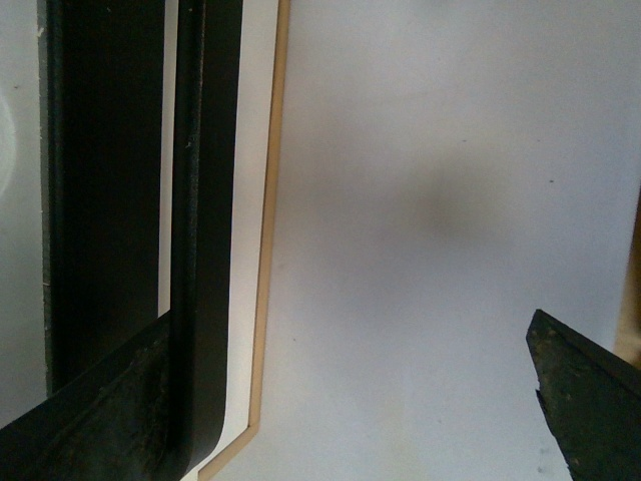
What is the distance between the camera and the surface at (80, 119)? Use centimeters.

8.7 cm

From the camera's point of view, which is nearer: the surface at (406, 412) or the surface at (576, 166)?

The surface at (576, 166)

i need the depth for the surface at (568, 415)
Use centimeters.

8.4 cm

Please determine how far apart the surface at (347, 416) and the surface at (568, 415) are. Use centimeters.

18.9 cm

depth from camera for the surface at (478, 459)
Use centimeters.

22.3 cm

distance from camera to the surface at (428, 400)? Use centimeters.

23.2 cm

